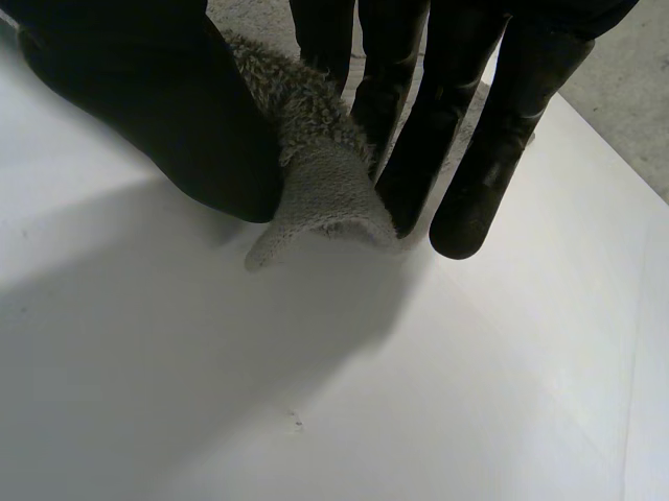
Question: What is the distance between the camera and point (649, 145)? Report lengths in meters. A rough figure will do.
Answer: ~0.56 meters

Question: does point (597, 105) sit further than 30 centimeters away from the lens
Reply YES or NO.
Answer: YES

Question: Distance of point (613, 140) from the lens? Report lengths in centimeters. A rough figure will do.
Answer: ~58 centimeters

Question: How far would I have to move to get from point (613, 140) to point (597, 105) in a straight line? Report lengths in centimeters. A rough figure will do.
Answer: ~5 centimeters

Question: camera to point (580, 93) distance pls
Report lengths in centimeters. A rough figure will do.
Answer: ~59 centimeters

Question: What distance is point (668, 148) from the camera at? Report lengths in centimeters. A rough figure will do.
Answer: ~55 centimeters

